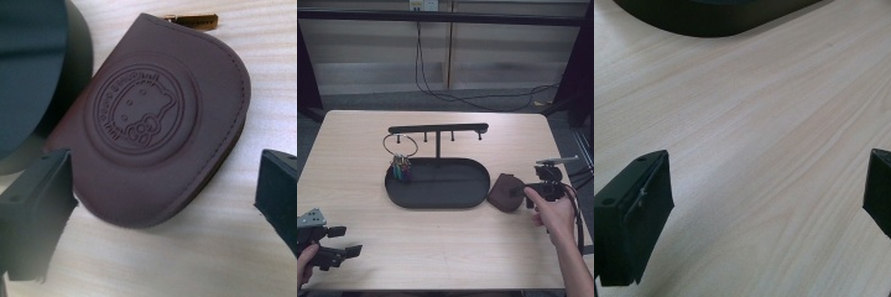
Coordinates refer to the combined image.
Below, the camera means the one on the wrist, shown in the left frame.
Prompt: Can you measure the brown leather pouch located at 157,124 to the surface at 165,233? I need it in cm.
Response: approximately 6.1 centimeters

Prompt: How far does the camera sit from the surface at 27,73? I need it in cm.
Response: approximately 19.4 centimeters

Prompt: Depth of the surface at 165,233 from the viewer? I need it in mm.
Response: approximately 149 millimeters

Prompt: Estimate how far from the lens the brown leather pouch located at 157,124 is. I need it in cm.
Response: approximately 13.2 centimeters

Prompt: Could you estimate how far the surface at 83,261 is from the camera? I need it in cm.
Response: approximately 16.1 centimeters

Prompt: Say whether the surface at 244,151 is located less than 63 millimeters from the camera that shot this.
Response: nope

